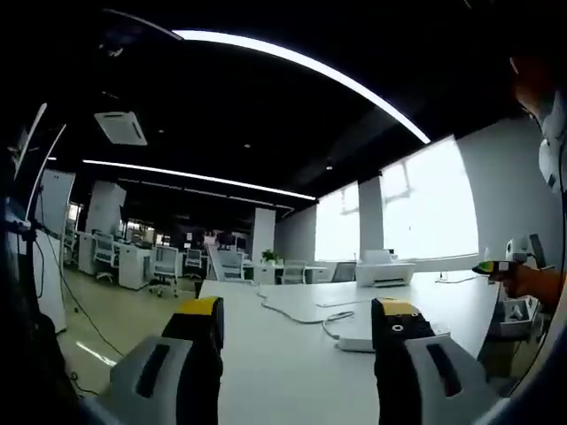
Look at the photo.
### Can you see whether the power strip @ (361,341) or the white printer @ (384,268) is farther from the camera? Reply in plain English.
Comparing how far the power strip @ (361,341) and the white printer @ (384,268) are from the camera, the farther is the white printer.

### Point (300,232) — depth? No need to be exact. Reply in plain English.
Point (300,232) appears at a camera distance of 6.0 m.

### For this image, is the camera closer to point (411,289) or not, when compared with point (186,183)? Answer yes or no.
yes

